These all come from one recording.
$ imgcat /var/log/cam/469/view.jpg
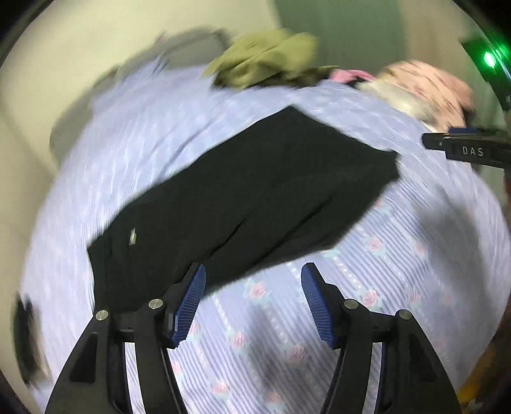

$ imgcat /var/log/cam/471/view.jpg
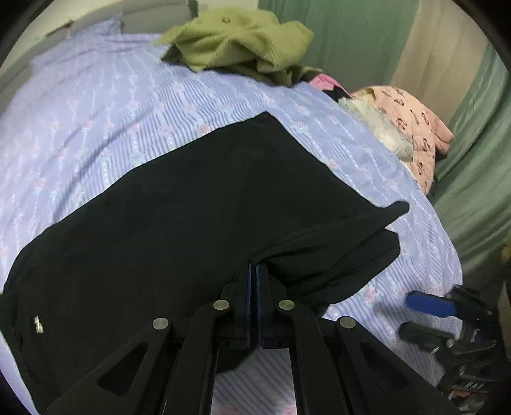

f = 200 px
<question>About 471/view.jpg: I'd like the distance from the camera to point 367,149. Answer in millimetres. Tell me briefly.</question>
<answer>Somewhere near 314 millimetres.</answer>
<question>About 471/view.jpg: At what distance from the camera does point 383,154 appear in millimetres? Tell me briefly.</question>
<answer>322 millimetres.</answer>
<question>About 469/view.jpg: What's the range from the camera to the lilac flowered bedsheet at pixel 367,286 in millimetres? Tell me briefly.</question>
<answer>Depth: 183 millimetres.</answer>
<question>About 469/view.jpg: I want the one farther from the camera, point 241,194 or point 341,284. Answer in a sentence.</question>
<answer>Point 241,194 is further.</answer>
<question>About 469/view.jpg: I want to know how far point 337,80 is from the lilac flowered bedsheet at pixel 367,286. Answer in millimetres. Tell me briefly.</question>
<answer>approx 697 millimetres</answer>
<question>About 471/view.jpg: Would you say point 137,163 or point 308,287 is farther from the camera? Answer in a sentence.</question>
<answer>Point 137,163 is more distant.</answer>
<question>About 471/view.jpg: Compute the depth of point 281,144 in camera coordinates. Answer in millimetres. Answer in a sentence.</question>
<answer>The depth is 259 millimetres.</answer>
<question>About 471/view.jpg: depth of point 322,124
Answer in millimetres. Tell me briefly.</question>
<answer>319 millimetres or so.</answer>
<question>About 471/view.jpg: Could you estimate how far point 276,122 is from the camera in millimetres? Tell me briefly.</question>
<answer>Maybe 277 millimetres.</answer>
